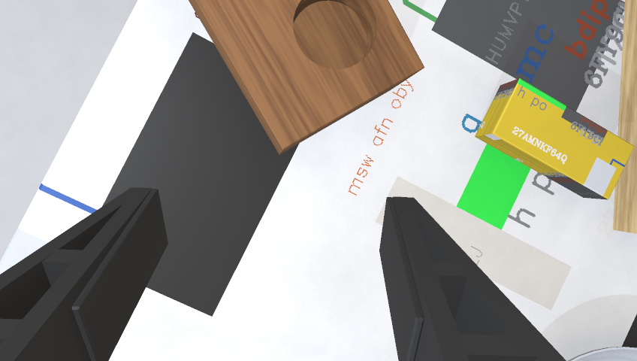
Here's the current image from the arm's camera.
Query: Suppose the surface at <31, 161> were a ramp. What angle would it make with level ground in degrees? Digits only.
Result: 0
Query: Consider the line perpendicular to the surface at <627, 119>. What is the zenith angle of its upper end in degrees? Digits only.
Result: 90
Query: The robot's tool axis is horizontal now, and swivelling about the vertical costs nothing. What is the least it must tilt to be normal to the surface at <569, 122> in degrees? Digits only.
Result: 90
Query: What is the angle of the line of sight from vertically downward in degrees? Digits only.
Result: 7
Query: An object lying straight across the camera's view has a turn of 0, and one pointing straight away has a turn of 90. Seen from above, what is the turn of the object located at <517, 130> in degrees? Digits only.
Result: 27
